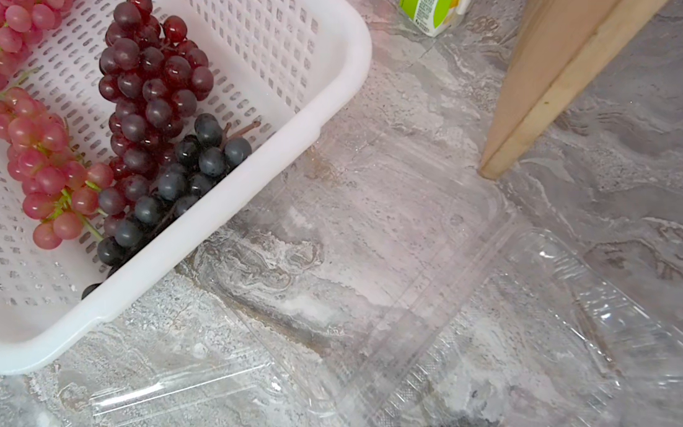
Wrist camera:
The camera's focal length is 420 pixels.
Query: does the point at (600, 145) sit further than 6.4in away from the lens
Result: yes
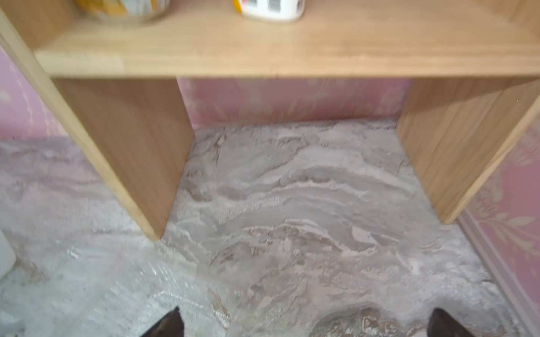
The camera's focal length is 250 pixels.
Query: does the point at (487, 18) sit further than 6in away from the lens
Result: yes
